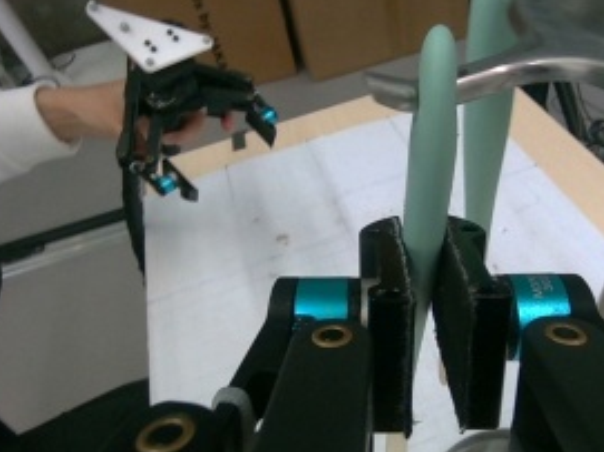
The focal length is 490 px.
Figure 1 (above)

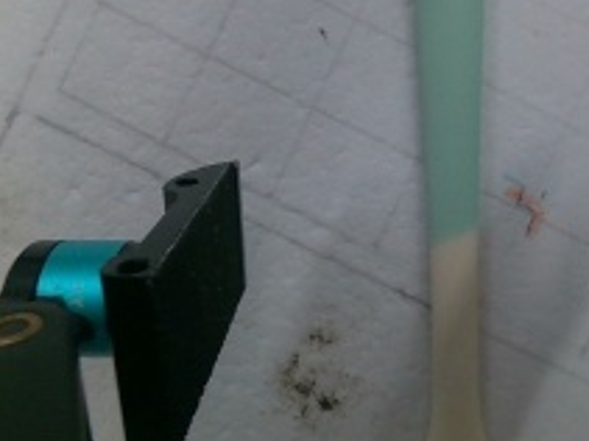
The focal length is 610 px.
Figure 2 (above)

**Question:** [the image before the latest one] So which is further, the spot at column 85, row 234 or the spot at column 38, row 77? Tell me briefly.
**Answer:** the spot at column 38, row 77

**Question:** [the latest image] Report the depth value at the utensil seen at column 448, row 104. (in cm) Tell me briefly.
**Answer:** Close to 12 cm.

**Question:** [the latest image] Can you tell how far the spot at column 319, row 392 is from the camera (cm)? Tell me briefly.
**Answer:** About 13 cm.

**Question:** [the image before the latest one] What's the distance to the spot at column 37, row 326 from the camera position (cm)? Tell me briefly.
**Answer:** Looks like 146 cm.

